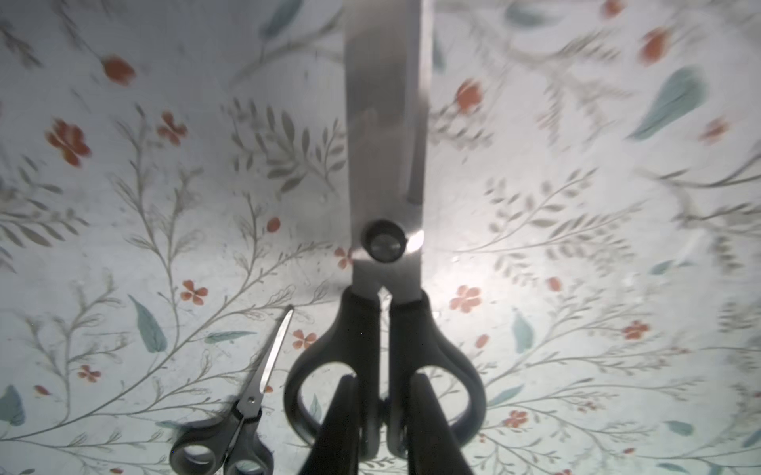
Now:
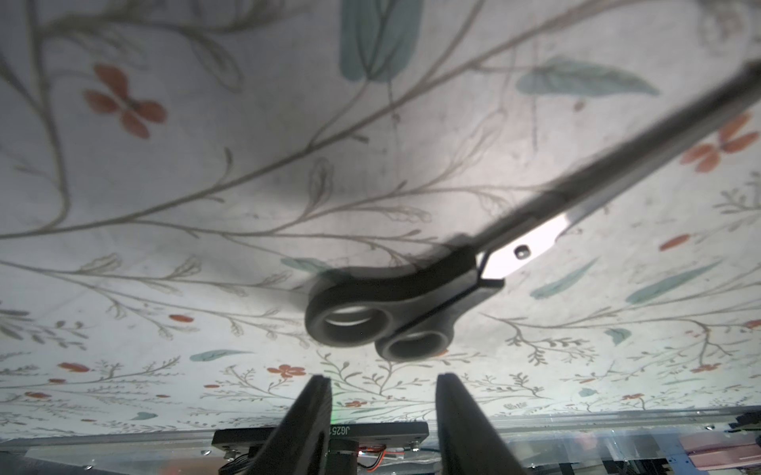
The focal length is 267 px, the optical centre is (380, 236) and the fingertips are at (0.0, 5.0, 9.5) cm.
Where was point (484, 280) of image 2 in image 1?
[246, 419]
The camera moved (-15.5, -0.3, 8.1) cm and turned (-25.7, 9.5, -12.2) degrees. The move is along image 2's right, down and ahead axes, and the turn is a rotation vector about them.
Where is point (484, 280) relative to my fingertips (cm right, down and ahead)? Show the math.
Match in image 1: (246, 419)
Lens distortion: small
Without the rotation = (246, 419) rotated by (25.7, -9.5, 12.2) degrees = (190, 254)
Shift in x = 190 − 484 = -294 px
Pixels from centre = 190 − 380 = -190 px
Depth = (focal length × move right − pixels from centre × move ahead) ÷ shift = (267 × (-15.5) − (-190) × 8.1) ÷ (-294) = (-4138.5 − (-1539)) ÷ (-294) = -2599.5 ÷ (-294) = 8.8 cm
Right of the camera = (x − centre x) × depth ÷ focal length = (484 − 380) × 8.8 ÷ 267 = 3.4 cm
Down from the camera = (y − centre y) × depth ÷ focal length = (280 − 236) × 8.8 ÷ 267 = 1.5 cm
From the fingertips = (right, down, depth) − fingertips = (3.4, 1.5, 8.8) − (0.0, 5.0, 9.5) = (3.4, -3.5, -0.7) cm
Between the fingers? no
